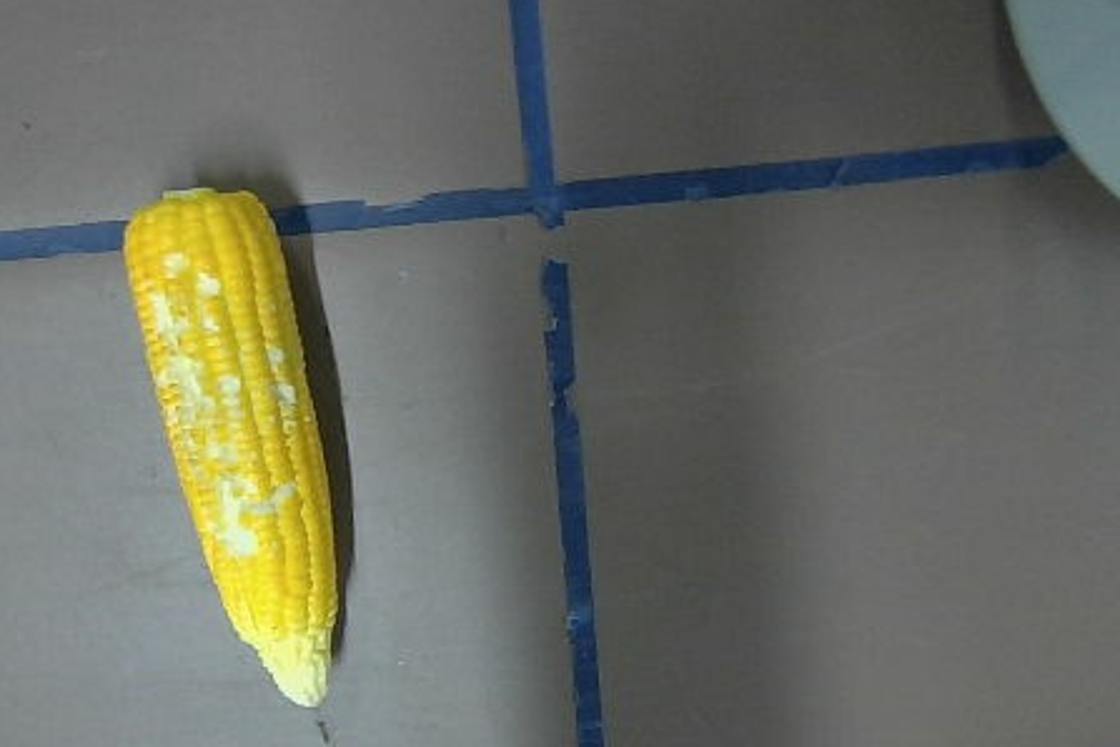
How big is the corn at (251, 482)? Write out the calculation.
Physical span ≈ 18.1 cm
Edges: (190, 194), (298, 702)
Span in the image = √((298 - 190)² + (702 - 194)²) = 519 px
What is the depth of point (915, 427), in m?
0.428
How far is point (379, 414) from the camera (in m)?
0.424
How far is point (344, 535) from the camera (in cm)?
43.4
